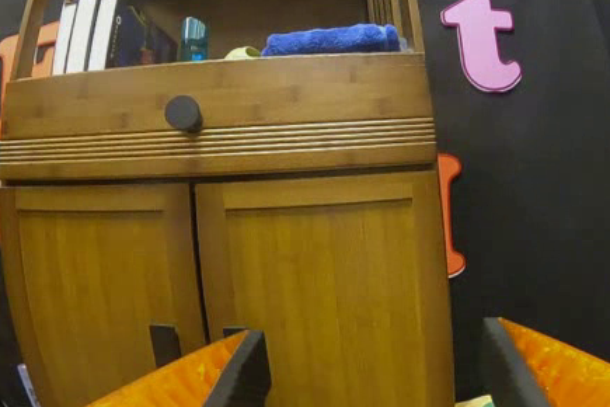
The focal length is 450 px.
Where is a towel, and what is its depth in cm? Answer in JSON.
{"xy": [331, 38], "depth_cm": 55.7}
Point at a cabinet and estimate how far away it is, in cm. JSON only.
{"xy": [226, 184], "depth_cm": 48.6}
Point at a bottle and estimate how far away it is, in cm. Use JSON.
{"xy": [191, 38], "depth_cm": 78.9}
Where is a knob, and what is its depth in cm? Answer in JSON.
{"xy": [183, 112], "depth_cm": 46.1}
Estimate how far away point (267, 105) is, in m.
0.50
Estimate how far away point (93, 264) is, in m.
0.47
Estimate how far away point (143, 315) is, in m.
0.46
